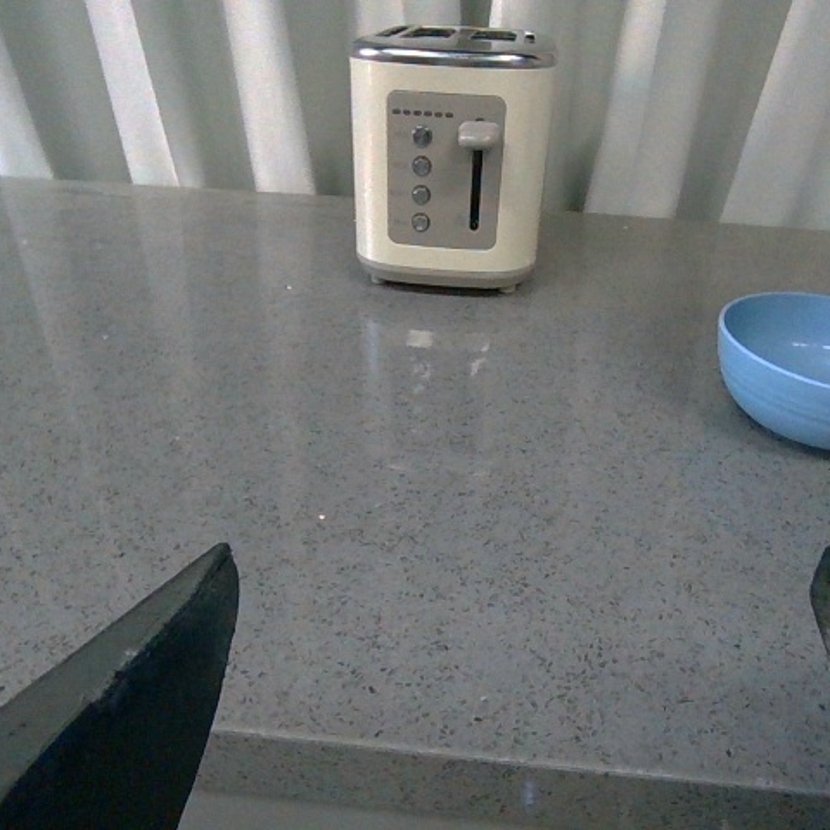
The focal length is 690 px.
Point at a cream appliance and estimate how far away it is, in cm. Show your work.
Pixel: (448, 99)
Opposite edges: (354, 149), (543, 162)
Size in the image = sqrt((543 - 354)^2 + (162 - 149)^2) = 189 px
Actual size: about 14.2 cm
Distance = focal length * actual size / size in the image = 690 * 14.2 / 189 = 51.8 cm
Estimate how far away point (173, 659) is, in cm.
8.0
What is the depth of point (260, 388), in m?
0.440
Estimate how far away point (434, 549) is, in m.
0.317
